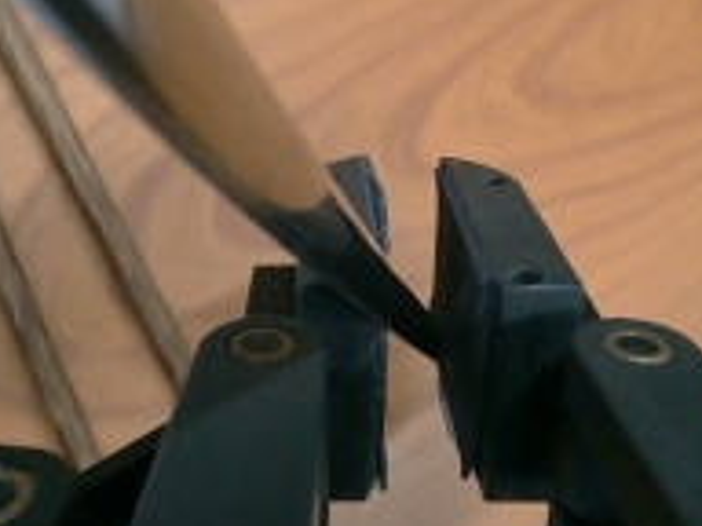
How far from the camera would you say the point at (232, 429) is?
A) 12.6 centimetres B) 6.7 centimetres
B)
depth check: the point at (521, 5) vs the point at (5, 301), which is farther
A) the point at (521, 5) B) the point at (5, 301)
A)
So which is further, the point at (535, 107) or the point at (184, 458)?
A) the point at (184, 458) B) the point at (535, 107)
B)
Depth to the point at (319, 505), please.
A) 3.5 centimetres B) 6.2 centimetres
B)
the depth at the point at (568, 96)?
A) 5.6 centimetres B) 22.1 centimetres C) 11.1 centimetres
B)
